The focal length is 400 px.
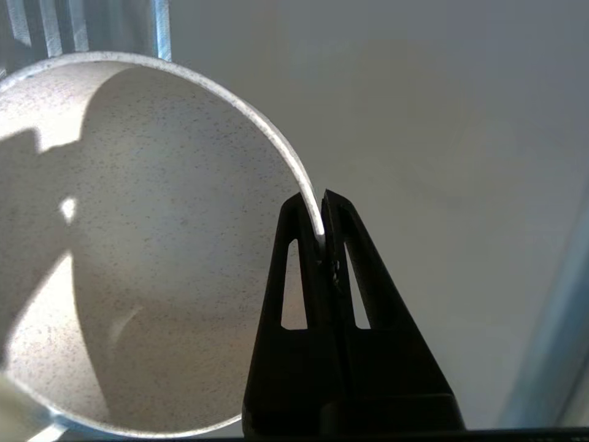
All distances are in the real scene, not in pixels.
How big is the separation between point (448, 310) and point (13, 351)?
0.784 ft

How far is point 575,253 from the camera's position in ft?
0.679

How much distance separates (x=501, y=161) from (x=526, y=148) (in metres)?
0.014

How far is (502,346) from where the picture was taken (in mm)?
249

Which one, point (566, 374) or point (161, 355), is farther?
point (566, 374)

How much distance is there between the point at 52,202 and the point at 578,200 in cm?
24.4

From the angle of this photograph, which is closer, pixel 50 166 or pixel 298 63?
pixel 50 166

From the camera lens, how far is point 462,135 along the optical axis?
219mm

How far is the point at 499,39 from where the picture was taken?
0.636ft

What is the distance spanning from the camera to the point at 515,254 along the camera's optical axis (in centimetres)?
22.5

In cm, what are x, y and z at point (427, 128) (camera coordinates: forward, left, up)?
(22.9, -7.6, 5.3)

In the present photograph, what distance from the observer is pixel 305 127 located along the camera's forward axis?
0.905 ft

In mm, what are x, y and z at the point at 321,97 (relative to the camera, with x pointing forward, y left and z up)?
(261, -17, 80)

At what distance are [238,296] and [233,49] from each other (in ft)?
0.649

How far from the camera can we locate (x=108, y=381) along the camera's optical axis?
0.157m

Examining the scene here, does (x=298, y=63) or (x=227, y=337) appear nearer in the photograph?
(x=227, y=337)

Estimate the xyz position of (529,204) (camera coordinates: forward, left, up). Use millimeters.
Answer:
(212, -125, 9)

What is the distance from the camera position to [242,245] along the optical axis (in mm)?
163

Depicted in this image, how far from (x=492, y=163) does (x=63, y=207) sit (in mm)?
211

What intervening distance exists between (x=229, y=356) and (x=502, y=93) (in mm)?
183

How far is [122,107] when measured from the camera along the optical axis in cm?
14.6
